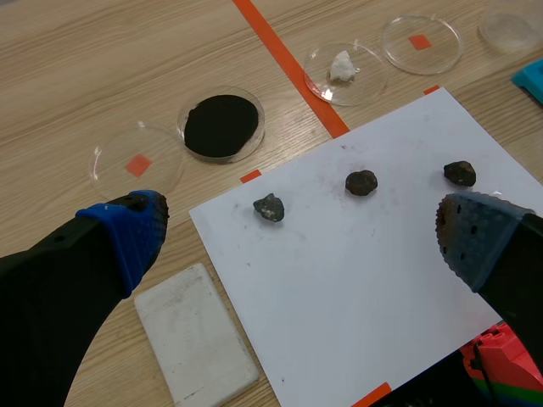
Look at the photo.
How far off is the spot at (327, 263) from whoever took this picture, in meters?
Close to 0.285 m.

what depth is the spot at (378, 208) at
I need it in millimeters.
It's about 304 mm away.

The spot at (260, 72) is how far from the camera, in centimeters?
It's about 37.2 cm away.

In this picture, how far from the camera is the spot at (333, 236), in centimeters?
29.5 cm from the camera.

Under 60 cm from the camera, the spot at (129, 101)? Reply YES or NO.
YES

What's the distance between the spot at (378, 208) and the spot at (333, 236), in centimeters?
About 5.0 cm, straight-line.

